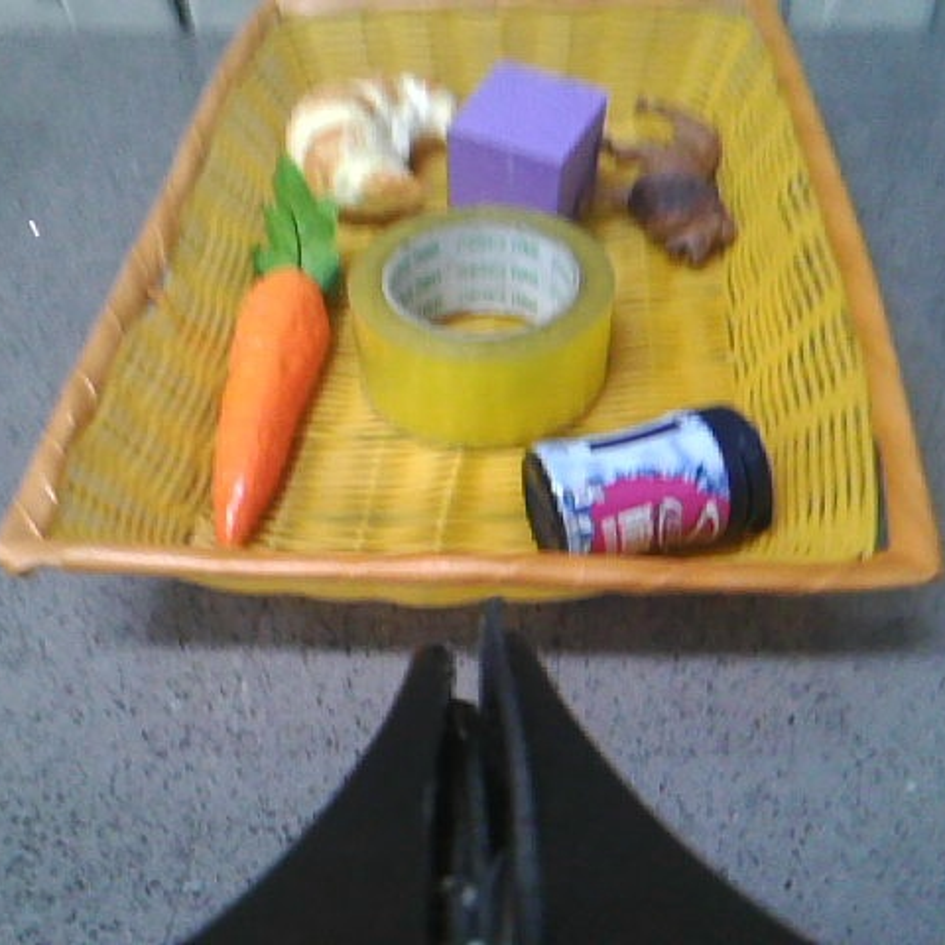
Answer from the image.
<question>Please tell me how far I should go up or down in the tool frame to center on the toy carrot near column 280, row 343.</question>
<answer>1.1 inches down</answer>
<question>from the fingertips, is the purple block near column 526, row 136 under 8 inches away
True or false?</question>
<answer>False</answer>
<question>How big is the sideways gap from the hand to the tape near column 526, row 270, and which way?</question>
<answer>1.0 inches right</answer>
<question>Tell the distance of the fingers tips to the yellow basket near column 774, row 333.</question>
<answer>12.8 inches</answer>
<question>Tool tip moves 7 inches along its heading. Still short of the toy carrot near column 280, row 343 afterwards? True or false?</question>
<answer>True</answer>
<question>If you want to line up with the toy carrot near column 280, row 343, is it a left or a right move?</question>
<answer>Left</answer>
